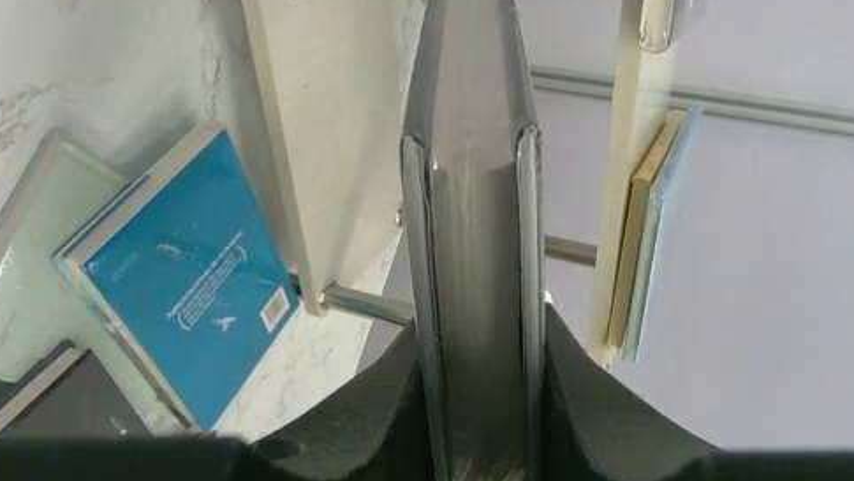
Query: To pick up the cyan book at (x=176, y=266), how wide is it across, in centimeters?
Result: approximately 15.2 centimeters
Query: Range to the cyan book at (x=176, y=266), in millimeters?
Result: approximately 509 millimeters
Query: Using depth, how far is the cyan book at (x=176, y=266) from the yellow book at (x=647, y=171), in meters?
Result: approximately 0.354 meters
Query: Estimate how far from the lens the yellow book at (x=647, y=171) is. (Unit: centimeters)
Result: approximately 50.4 centimeters
